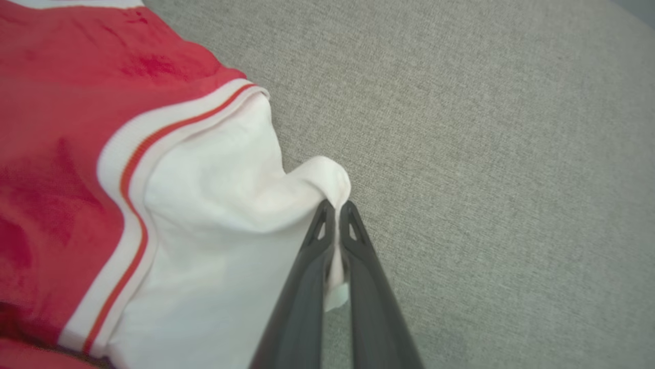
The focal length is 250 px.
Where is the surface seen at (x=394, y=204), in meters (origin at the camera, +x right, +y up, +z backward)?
(0.035, -0.011, -0.128)

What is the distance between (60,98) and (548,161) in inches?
9.84

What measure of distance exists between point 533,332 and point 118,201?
8.33 inches

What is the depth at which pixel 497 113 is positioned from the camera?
14.6 cm

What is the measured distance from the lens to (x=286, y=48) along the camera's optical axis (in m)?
0.13

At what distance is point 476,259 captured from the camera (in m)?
0.13

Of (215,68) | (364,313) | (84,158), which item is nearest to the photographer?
(364,313)

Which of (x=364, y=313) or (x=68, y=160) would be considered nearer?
(x=364, y=313)

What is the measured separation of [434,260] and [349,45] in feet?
0.40

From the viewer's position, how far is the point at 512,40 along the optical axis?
0.16m

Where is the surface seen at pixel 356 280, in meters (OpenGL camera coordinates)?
(0.008, -0.026, -0.067)

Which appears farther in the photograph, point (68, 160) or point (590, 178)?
point (590, 178)

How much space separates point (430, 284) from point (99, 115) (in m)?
0.17

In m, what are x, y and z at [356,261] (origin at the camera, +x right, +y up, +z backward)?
(0.009, -0.022, -0.072)

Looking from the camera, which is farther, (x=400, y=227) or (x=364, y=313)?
(x=400, y=227)

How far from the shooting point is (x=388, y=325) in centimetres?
5.6

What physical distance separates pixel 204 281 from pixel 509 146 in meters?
0.17

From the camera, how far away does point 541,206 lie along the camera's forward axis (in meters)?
0.14

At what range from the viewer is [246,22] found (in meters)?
0.13

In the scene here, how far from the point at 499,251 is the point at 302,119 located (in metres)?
0.13

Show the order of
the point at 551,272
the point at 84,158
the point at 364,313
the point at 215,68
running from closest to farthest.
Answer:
the point at 364,313
the point at 84,158
the point at 215,68
the point at 551,272

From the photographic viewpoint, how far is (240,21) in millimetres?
131

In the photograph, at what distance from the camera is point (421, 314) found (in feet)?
0.41
